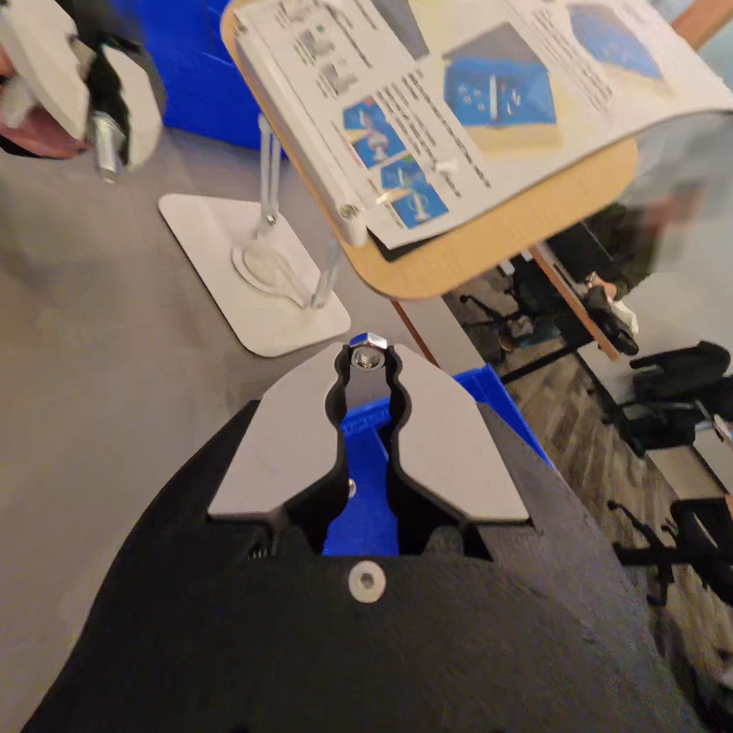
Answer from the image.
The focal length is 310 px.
Operator: please estimate depth for the surface at [372, 189]
I need it in cm. A rough figure will do. Tell me briefly.
Robot: Roughly 24 cm from the viewpoint.
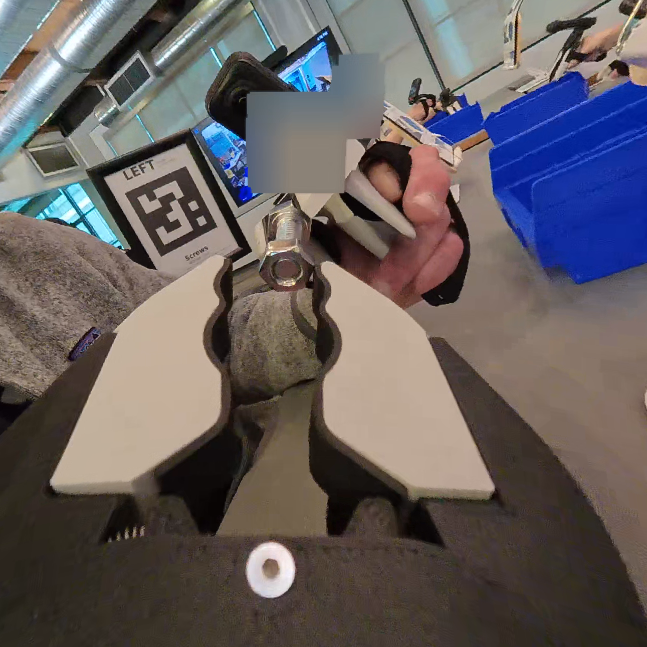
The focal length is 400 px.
Operator: please estimate depth for the surface at [97, 423]
I need it in cm. A rough figure will do. Tell me briefly.
Robot: Roughly 7 cm from the viewpoint.
